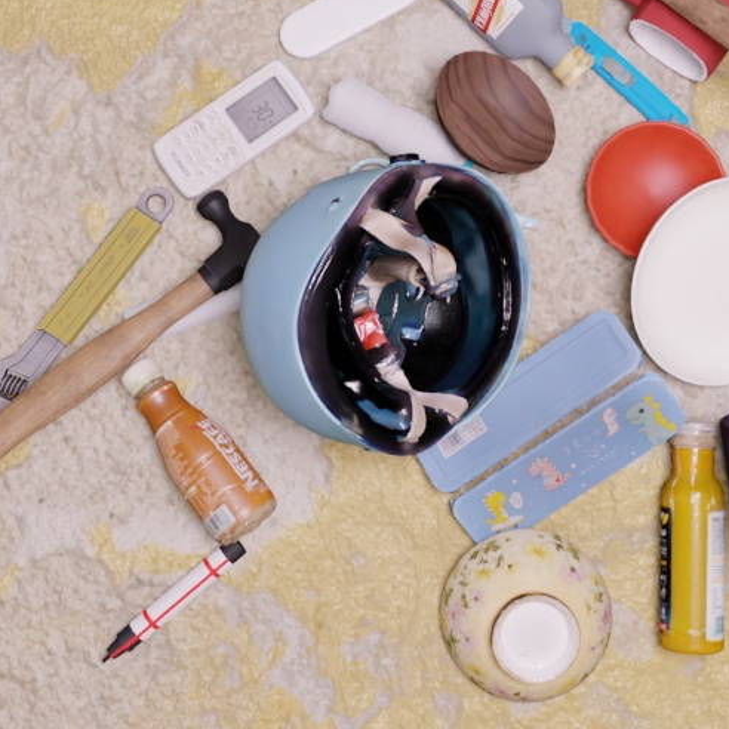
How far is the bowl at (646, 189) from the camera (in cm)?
117.3
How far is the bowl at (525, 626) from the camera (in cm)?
110.4
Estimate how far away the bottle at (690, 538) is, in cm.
113.1
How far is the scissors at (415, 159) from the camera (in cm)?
117.7
